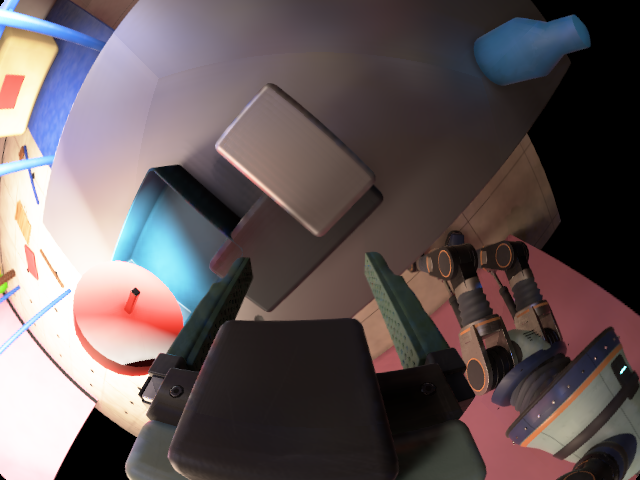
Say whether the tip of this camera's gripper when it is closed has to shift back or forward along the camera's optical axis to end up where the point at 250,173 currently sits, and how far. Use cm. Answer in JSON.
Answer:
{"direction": "back", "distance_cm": 2.1}

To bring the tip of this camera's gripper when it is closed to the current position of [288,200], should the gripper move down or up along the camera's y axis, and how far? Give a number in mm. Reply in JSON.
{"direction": "up", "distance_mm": 44}

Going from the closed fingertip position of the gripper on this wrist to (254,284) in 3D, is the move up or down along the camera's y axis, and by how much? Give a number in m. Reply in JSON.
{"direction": "down", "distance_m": 0.028}

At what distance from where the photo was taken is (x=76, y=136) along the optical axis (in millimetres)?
218

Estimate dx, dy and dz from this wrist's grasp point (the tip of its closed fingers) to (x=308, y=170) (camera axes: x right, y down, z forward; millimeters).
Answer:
(1, -62, -20)

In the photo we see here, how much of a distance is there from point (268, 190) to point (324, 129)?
0.053 metres

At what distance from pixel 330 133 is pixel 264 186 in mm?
54

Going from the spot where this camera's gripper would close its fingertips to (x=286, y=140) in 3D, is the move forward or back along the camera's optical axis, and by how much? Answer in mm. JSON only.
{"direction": "back", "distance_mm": 27}

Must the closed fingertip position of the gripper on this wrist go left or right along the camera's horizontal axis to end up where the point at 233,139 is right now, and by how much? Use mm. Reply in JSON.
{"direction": "left", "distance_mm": 47}

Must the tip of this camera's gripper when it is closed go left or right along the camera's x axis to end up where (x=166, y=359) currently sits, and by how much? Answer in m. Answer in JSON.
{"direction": "left", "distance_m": 0.047}

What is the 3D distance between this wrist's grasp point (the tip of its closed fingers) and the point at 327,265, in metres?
0.137

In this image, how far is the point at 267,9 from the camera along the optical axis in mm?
189

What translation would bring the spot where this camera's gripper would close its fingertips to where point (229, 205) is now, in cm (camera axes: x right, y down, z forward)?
(-10.1, -6.0, 10.5)

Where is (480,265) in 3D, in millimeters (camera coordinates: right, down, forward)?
(684, 109, 856)

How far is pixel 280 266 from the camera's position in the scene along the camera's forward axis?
235 millimetres

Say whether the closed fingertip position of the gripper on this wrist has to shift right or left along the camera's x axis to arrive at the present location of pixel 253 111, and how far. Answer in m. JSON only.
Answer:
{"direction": "left", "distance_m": 0.034}

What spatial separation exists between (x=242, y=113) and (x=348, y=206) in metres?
0.093

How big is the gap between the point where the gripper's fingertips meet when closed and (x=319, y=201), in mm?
46

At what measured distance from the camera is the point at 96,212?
0.264 m

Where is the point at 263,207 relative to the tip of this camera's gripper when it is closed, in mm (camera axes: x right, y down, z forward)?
(-43, -48, 47)
